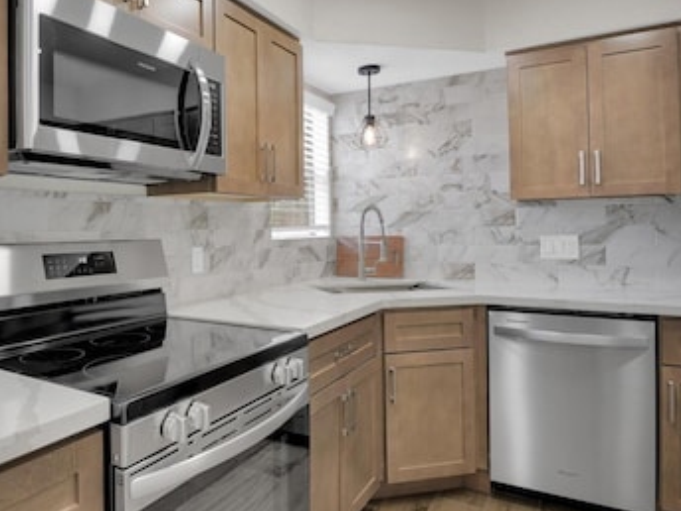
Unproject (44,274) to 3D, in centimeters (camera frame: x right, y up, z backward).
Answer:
(-89, -6, -153)

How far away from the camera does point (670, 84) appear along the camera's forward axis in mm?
2765

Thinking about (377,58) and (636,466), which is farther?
(377,58)

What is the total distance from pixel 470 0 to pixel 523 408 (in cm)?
205

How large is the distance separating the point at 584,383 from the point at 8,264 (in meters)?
2.34

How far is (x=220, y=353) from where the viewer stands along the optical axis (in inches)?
57.3

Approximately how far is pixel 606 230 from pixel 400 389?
4.68 ft

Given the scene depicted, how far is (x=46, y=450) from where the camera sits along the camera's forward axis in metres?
0.91

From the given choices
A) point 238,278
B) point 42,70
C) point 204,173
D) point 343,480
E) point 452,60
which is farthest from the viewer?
point 452,60

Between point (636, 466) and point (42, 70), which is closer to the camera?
point (42, 70)

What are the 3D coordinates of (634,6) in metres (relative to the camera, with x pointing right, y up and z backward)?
(1.32, 1.16, -2.79)

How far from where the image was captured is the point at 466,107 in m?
3.44

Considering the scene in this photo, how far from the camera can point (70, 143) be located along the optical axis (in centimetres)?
126

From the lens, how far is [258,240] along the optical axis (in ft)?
9.27

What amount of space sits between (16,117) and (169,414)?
78 cm

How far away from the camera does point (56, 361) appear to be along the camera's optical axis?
133cm

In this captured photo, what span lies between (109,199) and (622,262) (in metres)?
2.60

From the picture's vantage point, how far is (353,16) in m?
2.80

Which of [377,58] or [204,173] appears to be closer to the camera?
[204,173]

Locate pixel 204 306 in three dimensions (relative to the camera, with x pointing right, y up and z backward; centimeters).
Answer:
(-59, -21, -230)

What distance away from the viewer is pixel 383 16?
285 cm

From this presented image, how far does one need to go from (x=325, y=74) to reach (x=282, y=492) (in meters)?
2.40

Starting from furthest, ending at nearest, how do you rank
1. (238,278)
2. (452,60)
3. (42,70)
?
(452,60) > (238,278) > (42,70)
